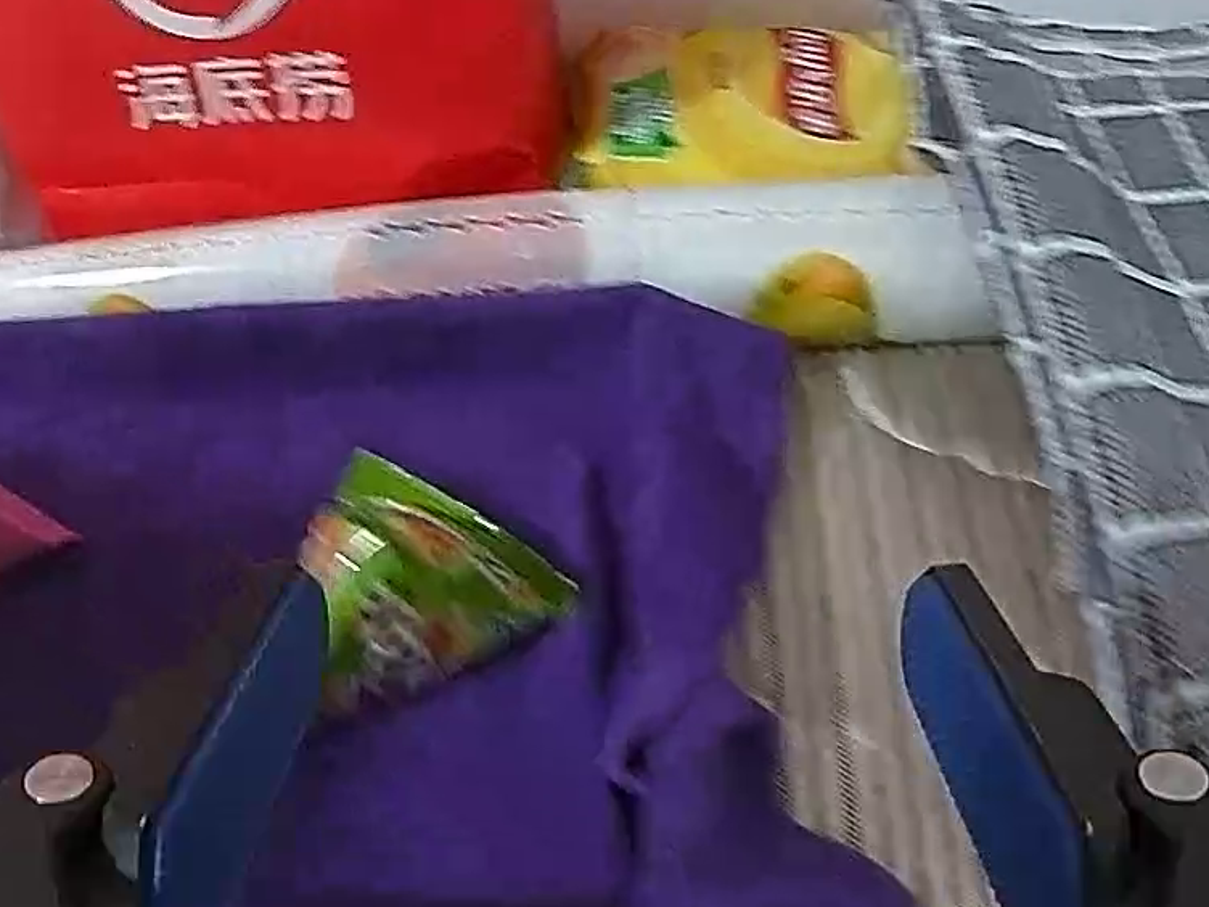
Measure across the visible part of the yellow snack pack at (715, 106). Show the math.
True size ≈ 13.7 cm
Edges: (581, 106), (909, 106)
Size in the image = 909 − 581 = 328 px
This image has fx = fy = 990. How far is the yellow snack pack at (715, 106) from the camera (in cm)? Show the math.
Depth = focal length × true size ÷ size in the image = 990 × 13.7 ÷ 328 = 41.4 cm
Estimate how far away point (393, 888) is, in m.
0.204
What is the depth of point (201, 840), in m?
0.069
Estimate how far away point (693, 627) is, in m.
0.219
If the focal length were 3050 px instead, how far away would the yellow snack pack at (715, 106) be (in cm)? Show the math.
Depth = focal length × true size ÷ size in the image = 3050 × 13.7 ÷ 328 = 127.4 cm
